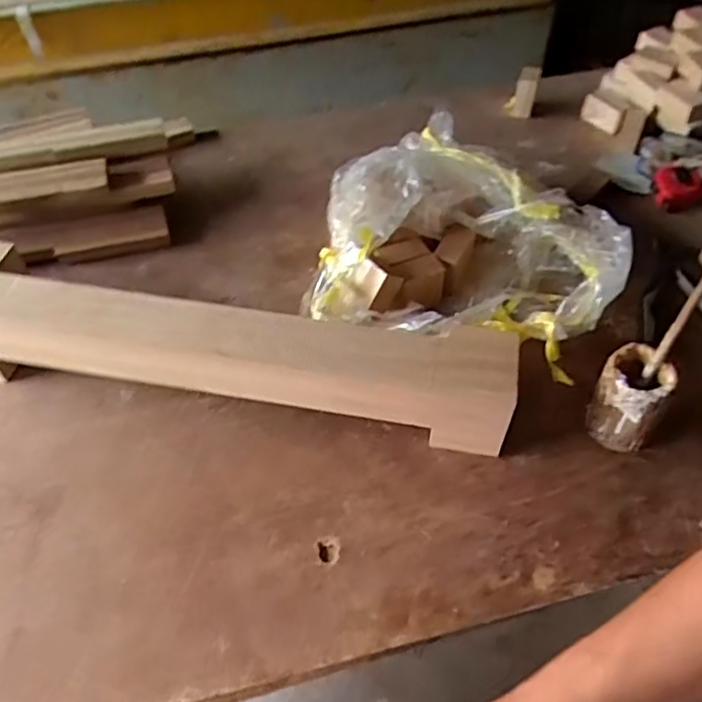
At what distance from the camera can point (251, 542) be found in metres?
0.597

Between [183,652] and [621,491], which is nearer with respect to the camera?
[183,652]

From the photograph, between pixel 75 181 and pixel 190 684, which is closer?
pixel 190 684

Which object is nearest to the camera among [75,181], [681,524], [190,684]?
[190,684]

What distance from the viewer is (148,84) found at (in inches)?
65.37

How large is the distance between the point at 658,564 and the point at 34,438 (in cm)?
62.4

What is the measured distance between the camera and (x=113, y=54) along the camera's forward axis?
1.658 m

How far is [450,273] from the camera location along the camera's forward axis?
749mm

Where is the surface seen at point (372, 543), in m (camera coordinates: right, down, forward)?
(0.020, 0.180, 0.603)

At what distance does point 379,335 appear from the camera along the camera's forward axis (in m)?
0.633

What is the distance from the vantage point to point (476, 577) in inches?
22.84

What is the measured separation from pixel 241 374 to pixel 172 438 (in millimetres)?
114

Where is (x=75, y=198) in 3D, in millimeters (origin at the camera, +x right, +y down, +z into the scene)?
(-338, -187, 787)

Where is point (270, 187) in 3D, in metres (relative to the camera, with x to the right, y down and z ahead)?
(-0.114, -0.231, 0.906)

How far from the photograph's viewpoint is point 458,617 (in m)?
0.549

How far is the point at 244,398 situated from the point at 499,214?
347 mm

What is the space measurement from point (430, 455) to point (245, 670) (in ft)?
0.856

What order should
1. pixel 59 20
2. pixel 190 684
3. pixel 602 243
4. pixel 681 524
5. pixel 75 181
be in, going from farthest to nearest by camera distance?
1. pixel 59 20
2. pixel 75 181
3. pixel 602 243
4. pixel 681 524
5. pixel 190 684

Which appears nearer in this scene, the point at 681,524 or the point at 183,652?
the point at 183,652

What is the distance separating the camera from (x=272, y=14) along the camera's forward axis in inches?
50.03

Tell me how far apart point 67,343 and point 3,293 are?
87 millimetres

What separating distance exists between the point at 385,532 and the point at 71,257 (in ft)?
1.714

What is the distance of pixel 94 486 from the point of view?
643mm
